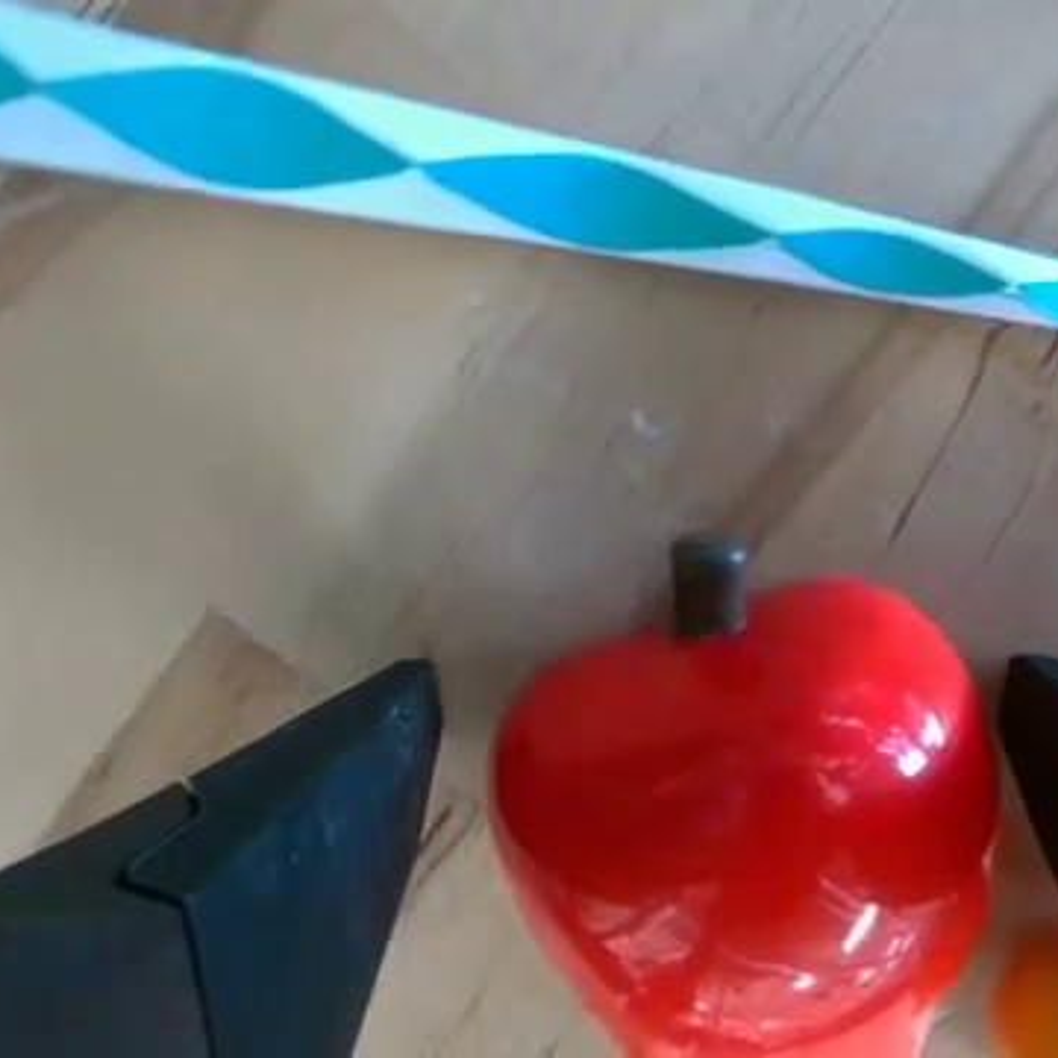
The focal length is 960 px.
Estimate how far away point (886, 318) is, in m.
0.095
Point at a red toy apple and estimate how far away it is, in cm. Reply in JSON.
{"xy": [747, 771], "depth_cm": 8.3}
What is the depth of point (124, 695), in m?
0.102
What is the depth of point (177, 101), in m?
0.079
